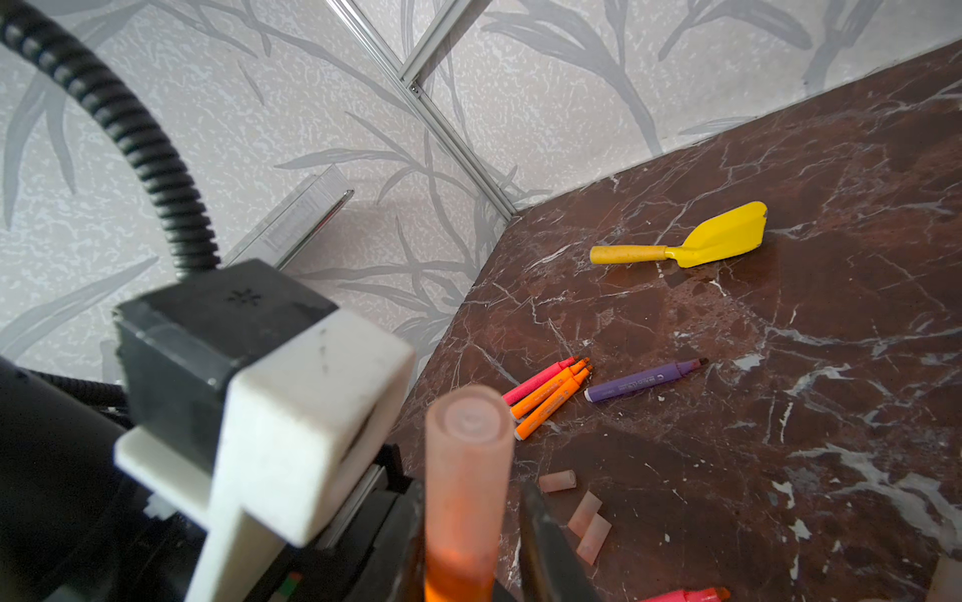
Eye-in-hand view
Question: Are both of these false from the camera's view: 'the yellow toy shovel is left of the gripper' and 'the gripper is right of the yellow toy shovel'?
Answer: yes

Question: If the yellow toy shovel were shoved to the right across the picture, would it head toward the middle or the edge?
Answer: the edge

